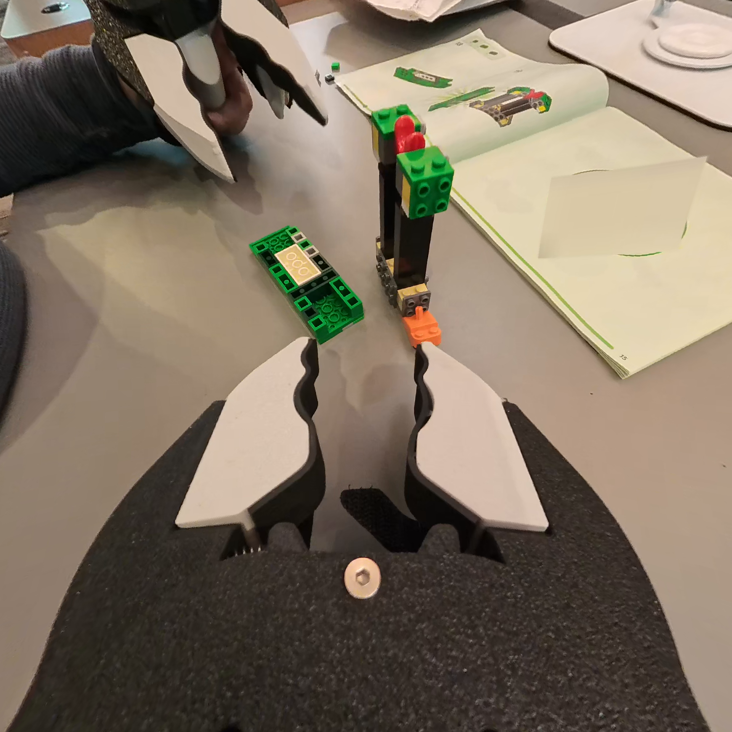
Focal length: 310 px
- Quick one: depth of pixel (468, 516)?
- Somewhere near 6.3 cm.
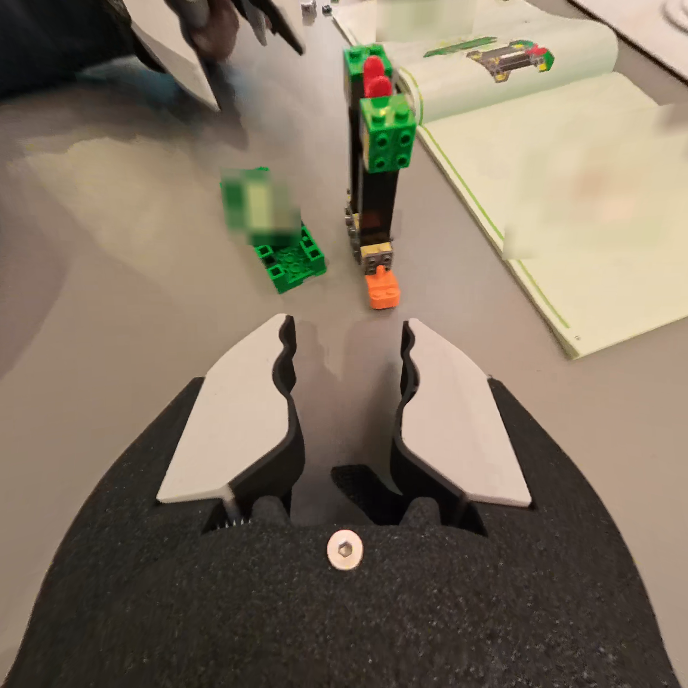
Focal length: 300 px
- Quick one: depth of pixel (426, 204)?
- Somewhere near 19.8 cm.
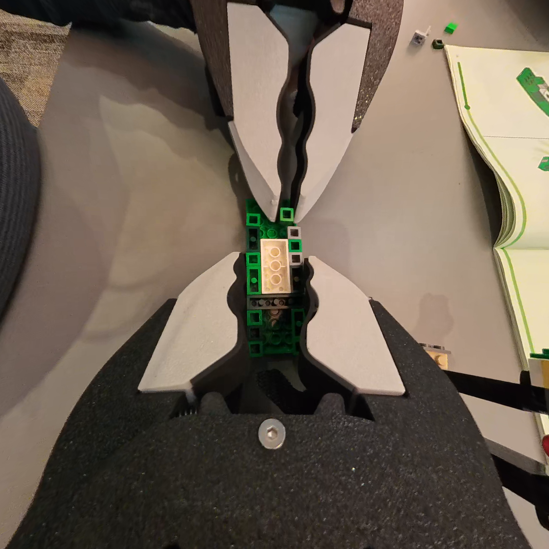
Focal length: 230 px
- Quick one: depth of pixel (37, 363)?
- Somewhere near 12.8 cm.
